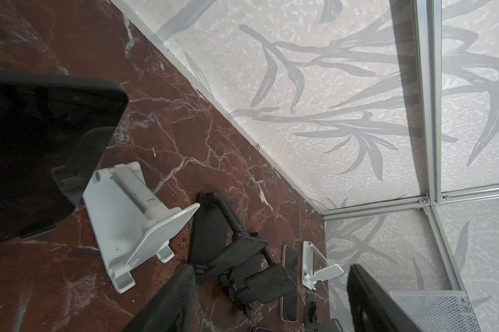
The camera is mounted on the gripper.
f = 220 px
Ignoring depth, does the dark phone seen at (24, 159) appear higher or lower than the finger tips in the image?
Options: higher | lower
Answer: higher
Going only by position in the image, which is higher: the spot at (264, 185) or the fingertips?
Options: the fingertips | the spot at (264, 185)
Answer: the spot at (264, 185)
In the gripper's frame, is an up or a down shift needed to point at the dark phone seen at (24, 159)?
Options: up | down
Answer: up
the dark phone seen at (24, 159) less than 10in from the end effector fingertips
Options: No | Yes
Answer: Yes
